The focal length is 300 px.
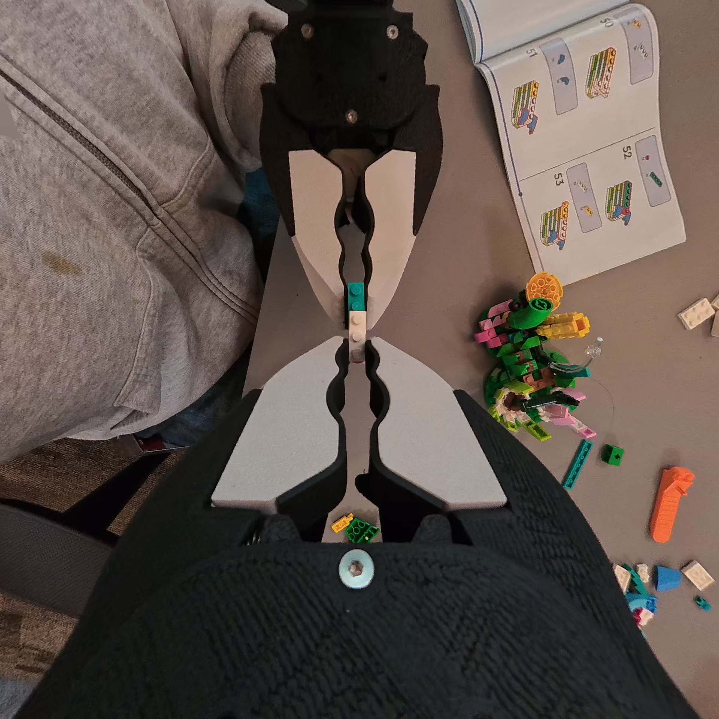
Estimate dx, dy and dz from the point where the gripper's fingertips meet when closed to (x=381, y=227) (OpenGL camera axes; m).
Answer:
(0.012, 0.060, -0.012)

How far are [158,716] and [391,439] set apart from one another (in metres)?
0.058

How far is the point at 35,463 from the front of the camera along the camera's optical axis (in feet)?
3.440

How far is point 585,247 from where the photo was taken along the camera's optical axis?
25.8cm

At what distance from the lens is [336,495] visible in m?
0.075

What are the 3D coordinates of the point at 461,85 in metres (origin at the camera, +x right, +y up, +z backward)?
(0.083, 0.223, -0.246)

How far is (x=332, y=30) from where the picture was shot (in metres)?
0.141

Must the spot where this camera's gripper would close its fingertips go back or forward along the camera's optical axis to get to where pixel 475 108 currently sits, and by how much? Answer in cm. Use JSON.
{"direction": "forward", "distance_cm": 10.3}

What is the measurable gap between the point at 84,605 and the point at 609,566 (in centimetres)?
47.0

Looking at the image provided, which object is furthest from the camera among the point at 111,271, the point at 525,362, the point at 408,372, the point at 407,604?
the point at 525,362

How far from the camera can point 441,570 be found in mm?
49

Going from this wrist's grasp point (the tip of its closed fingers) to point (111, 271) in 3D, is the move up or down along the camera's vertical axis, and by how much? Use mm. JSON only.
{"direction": "up", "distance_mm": 42}

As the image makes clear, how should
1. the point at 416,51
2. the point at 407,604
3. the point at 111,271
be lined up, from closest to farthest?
the point at 407,604 → the point at 416,51 → the point at 111,271

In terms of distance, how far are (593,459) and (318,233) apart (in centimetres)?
30.9

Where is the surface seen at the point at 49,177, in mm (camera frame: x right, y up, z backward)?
(-147, 86, -143)

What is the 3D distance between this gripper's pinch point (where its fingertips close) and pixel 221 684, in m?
0.118

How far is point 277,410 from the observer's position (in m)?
0.088

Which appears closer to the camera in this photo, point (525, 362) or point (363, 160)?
point (363, 160)

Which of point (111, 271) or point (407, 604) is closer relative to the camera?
point (407, 604)

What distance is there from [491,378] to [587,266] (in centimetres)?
12.6

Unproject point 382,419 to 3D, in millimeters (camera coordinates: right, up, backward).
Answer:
(6, -17, -85)

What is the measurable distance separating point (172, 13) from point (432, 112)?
0.184 metres

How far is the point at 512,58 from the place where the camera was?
0.774 feet

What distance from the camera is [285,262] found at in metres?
0.264

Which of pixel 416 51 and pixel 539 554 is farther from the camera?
pixel 416 51

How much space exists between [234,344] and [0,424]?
0.631 ft

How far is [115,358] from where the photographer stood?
179 millimetres
